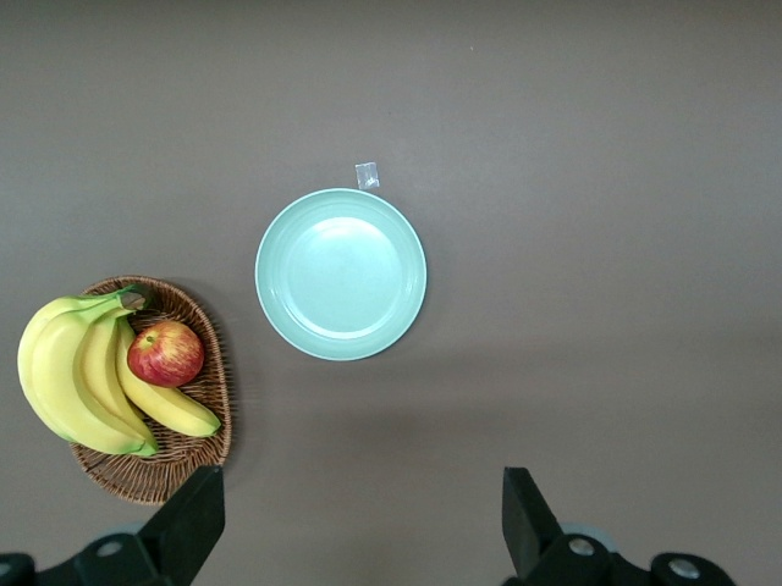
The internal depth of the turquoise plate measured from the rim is 0.015 metres.
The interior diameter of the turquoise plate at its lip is 0.185 metres.
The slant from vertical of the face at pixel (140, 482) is 61°.
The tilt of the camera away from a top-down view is 6°.
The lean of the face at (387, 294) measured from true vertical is 87°.
